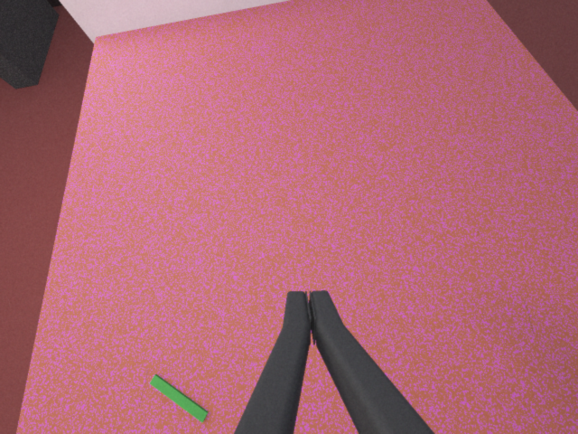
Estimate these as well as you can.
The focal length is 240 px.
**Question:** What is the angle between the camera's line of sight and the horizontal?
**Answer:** 69°

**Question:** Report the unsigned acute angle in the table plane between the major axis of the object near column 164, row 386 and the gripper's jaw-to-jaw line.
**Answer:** 29°

